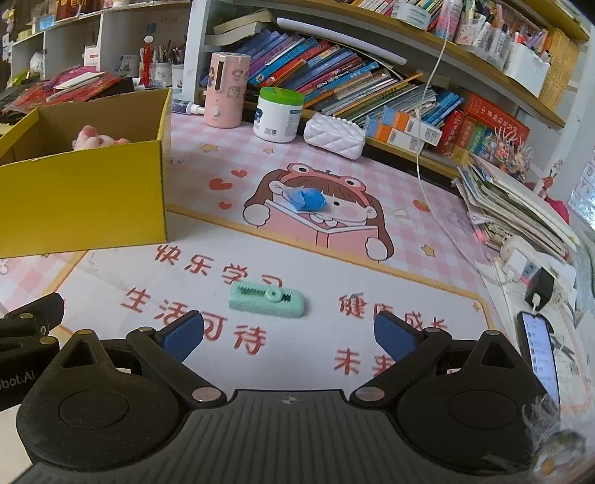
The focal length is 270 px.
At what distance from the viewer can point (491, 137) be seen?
0.51 meters

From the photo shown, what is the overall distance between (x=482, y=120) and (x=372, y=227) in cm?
51.2

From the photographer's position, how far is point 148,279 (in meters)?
0.24

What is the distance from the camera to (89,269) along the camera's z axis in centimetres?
22.9

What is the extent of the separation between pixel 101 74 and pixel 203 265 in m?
0.76

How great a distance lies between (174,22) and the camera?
67.5 cm

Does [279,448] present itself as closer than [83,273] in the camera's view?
Yes

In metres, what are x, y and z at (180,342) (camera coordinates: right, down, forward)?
(-0.043, 0.038, 0.102)

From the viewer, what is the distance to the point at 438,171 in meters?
0.57

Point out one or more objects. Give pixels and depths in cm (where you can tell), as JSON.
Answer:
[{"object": "pink canister", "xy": [225, 89], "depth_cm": 48.0}, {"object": "green lid", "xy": [281, 96], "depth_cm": 46.2}, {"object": "mint green toothed toy", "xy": [267, 300], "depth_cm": 23.9}, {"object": "phone", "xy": [539, 354]}, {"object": "white quilted pouch", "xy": [335, 136], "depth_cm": 50.7}]

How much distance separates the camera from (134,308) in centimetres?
21.5

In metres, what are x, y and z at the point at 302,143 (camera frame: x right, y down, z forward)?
(0.031, -0.217, 0.555)

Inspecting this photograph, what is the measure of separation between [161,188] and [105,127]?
0.23 m

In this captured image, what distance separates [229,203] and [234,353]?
7.95 inches

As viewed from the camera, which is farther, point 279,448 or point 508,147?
point 508,147

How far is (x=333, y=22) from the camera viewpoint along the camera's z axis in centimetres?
50.1

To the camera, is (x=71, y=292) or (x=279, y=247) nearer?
(x=71, y=292)

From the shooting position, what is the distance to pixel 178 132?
48.9cm
